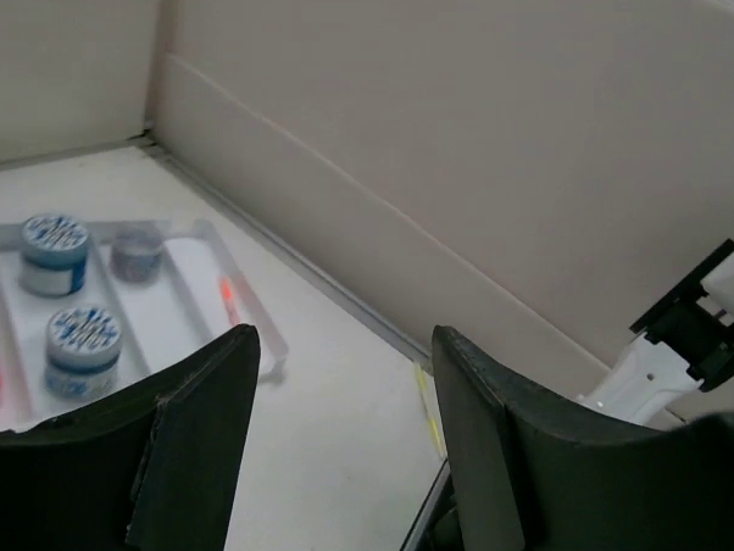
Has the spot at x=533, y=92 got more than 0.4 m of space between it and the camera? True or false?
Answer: True
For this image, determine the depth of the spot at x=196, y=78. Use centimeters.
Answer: 79.5 cm
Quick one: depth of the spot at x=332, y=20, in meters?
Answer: 0.647 m
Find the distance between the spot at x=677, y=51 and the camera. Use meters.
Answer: 0.494 m
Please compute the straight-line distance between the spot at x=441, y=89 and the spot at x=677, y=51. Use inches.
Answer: 10.1 in
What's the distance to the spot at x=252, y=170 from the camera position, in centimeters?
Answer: 81.1 cm
